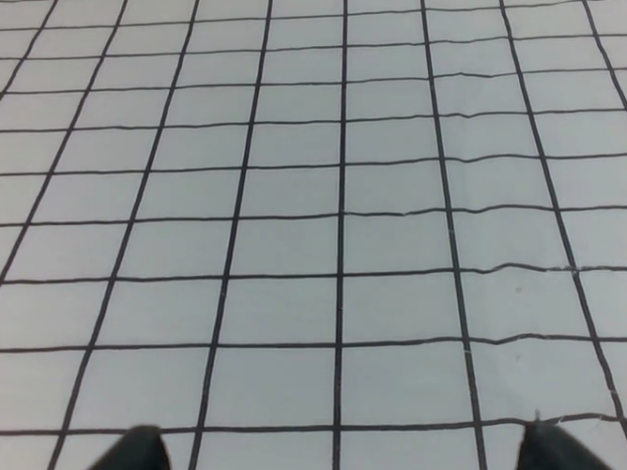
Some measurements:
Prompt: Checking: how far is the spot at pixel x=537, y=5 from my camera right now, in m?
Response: about 0.504m

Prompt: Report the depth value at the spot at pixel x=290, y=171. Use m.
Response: about 0.387m

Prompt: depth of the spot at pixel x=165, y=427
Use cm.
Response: about 27.7cm

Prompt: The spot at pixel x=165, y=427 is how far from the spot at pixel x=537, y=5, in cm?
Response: about 35.1cm

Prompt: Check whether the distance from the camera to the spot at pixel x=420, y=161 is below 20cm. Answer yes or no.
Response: no

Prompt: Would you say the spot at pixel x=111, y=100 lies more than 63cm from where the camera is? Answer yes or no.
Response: no

